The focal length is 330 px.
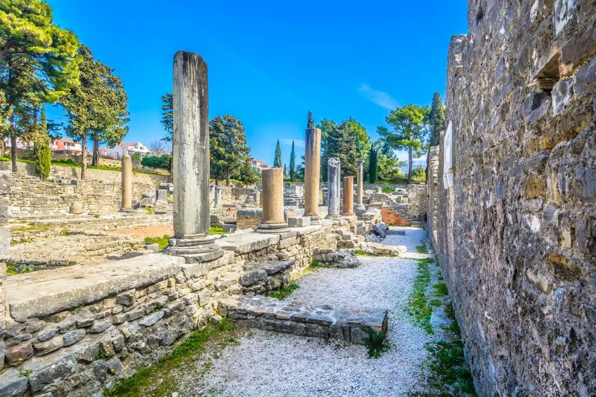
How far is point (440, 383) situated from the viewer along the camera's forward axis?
321 centimetres

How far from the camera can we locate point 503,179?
7.04 ft

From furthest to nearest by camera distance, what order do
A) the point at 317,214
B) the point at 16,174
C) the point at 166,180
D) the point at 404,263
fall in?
the point at 166,180
the point at 16,174
the point at 317,214
the point at 404,263

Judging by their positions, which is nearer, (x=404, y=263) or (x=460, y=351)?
(x=460, y=351)

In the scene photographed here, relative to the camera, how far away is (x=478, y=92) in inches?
126

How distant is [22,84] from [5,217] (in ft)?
84.0

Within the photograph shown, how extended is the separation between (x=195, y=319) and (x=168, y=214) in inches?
516

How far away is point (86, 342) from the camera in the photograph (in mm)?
3066

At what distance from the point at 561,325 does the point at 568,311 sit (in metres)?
0.09

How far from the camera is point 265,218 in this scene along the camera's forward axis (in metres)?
7.97

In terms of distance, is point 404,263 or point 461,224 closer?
point 461,224

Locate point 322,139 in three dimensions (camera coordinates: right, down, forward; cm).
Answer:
(389, -930, 5141)

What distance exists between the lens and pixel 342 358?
12.5 feet

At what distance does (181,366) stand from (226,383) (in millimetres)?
659

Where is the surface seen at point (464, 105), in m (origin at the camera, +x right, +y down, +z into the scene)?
(2.12, -1.18, 4.16)

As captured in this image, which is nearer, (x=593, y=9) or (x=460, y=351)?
(x=593, y=9)

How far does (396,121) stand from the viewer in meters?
44.1

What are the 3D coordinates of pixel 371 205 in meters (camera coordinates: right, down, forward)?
(5.13, 0.50, 22.77)

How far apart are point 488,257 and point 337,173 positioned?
12.1 meters

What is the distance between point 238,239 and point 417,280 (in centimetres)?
399

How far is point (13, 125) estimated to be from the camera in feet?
76.6

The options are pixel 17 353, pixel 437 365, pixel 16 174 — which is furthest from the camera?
pixel 16 174

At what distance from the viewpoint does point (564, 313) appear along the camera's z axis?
129 centimetres
